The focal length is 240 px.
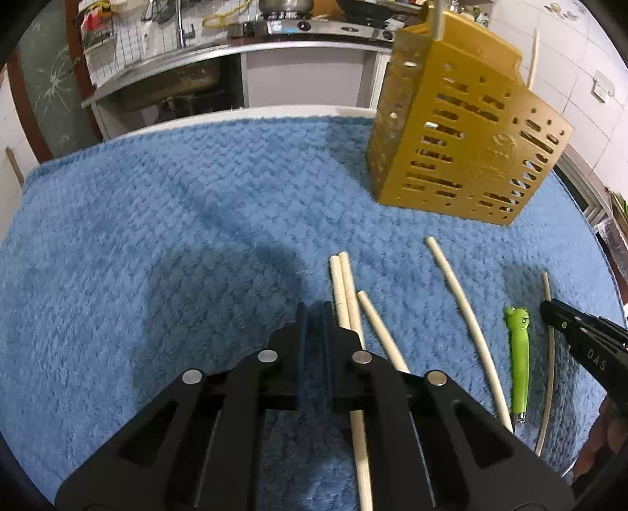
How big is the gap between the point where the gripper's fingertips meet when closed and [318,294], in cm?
1.1

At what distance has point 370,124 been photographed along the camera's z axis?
25.1cm

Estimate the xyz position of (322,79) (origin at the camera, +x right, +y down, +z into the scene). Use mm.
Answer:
(39, -731, 853)

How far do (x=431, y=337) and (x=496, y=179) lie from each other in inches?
5.12

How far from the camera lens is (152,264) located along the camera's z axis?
0.134 m

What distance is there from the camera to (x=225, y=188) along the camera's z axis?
0.571 ft

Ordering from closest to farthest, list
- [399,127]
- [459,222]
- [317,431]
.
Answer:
[317,431]
[399,127]
[459,222]

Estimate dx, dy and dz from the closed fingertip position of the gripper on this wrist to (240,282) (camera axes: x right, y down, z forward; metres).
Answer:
(-0.042, -0.016, 0.003)

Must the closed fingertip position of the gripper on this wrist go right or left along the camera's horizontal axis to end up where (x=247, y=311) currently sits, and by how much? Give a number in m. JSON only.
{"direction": "left", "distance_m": 0.035}

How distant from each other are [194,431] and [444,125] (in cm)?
18.1

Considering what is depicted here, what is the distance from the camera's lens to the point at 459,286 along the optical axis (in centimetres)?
13.9

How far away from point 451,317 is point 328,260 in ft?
0.286

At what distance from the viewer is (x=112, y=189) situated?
0.556ft

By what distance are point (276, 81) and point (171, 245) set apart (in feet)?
3.013

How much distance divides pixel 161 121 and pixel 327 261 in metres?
1.435

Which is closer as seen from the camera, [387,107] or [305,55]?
[387,107]

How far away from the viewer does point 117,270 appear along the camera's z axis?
0.420ft

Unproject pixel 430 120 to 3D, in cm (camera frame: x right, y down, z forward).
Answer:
(7.0, -7.8, 11.7)

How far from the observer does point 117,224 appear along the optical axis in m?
0.148

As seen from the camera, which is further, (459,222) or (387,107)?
(459,222)

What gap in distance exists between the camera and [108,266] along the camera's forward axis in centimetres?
12.8

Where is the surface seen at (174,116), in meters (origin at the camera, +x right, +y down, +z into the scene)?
(-0.725, -0.697, 0.970)

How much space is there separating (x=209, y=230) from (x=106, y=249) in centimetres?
9.1

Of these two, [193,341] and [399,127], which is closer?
[193,341]

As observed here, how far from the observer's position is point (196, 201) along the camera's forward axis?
165 millimetres

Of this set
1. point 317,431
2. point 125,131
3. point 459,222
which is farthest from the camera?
point 125,131

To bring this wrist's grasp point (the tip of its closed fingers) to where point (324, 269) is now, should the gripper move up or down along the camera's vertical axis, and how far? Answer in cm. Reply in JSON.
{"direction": "up", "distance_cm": 2.3}
